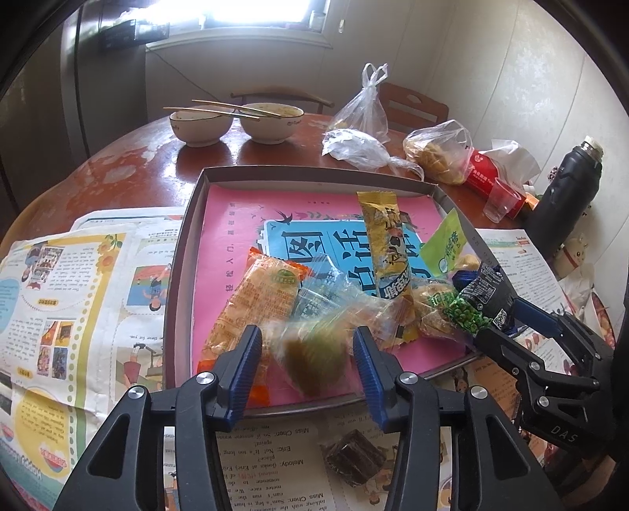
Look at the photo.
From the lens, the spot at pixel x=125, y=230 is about 20.0 centimeters away.
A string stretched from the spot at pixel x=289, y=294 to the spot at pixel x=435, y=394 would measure 10.4 centimeters.
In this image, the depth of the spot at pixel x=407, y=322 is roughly 15.8 centimeters.
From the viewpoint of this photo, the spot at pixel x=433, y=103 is 91.0 centimeters away.
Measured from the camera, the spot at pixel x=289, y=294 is 14.9 centimeters away.
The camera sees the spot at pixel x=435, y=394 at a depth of 6.5 centimeters.
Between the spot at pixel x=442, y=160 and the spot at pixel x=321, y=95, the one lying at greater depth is the spot at pixel x=321, y=95.
